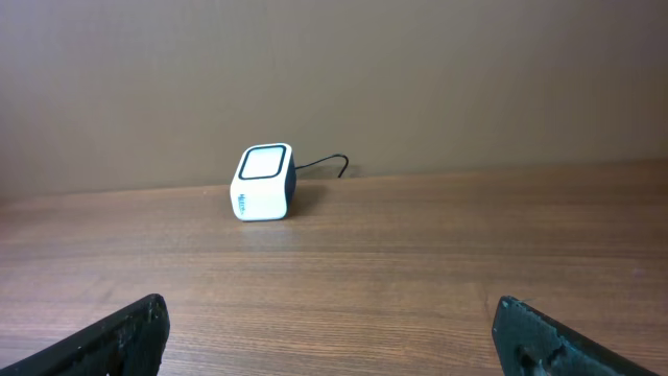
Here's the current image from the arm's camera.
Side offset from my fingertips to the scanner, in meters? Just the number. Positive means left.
0.104

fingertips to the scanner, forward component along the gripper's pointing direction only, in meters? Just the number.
0.401

